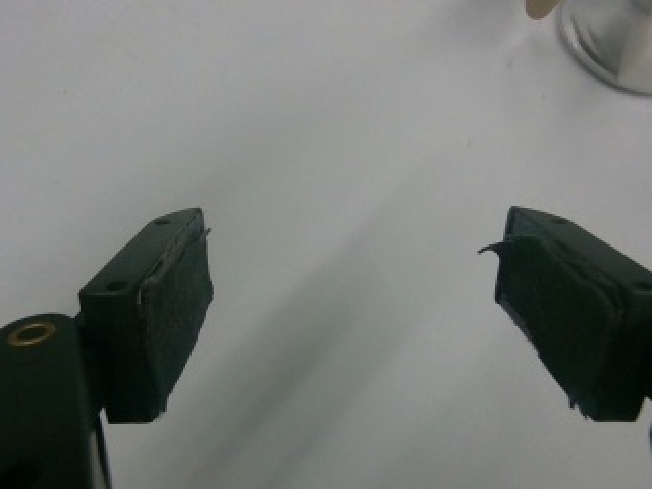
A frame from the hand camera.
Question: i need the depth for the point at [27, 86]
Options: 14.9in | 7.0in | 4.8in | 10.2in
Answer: 7.0in

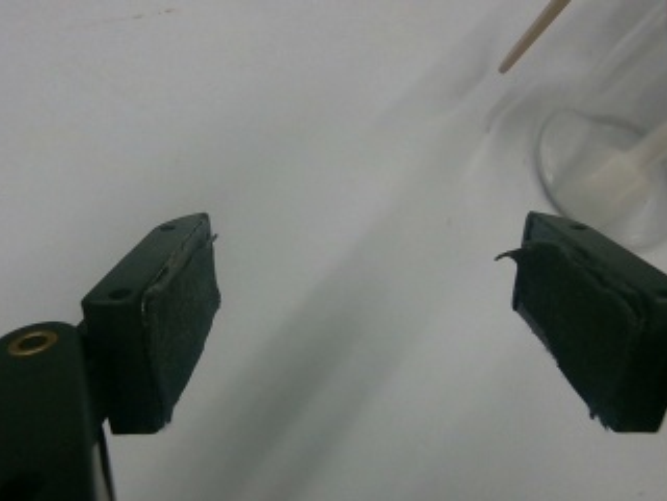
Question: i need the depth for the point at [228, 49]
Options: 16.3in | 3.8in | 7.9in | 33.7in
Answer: 7.9in

